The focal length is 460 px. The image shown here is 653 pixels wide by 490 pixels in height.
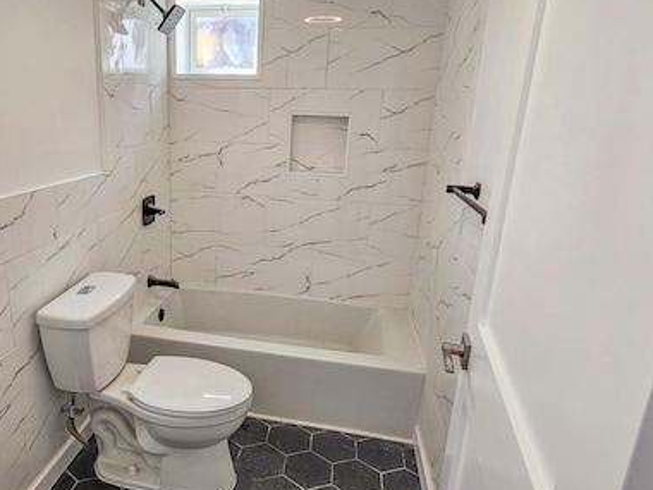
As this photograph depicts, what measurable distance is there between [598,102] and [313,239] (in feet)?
7.07

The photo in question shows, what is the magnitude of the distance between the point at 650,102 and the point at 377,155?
6.87 feet

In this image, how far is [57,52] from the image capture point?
1.40 meters

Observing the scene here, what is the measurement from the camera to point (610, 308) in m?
0.53

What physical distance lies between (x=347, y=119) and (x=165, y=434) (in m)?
1.82

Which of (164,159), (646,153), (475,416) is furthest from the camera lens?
(164,159)

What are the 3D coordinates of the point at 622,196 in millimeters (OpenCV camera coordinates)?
(296, -50, 533)

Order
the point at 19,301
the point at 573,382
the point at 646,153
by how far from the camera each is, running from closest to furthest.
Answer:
the point at 646,153
the point at 573,382
the point at 19,301

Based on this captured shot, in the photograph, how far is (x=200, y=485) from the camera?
1661mm

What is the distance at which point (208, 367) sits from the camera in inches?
69.3

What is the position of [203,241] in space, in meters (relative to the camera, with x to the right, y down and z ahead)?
(-0.77, -0.02, 2.72)

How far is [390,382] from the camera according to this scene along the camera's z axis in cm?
212

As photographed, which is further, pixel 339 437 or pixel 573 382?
pixel 339 437

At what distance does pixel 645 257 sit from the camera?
48 centimetres

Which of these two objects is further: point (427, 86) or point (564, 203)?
point (427, 86)

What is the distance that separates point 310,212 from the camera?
268 centimetres

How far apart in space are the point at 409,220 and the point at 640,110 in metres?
2.14

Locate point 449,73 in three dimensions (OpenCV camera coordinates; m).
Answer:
(0.53, -0.77, 2.18)

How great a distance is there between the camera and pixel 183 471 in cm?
165

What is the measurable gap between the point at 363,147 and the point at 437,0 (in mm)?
763

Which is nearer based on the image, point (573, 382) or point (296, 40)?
point (573, 382)

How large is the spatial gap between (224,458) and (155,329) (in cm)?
73

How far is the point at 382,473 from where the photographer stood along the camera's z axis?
6.44 feet
